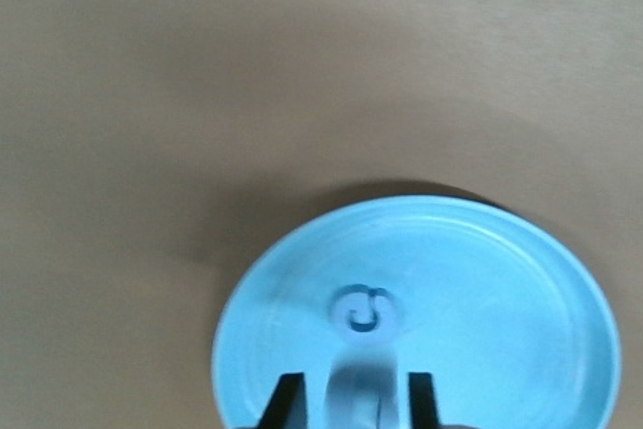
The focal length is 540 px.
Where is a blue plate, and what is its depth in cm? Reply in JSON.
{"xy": [392, 288], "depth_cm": 26.1}
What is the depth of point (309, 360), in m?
0.28
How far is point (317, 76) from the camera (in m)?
0.23
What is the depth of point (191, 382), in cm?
28.8
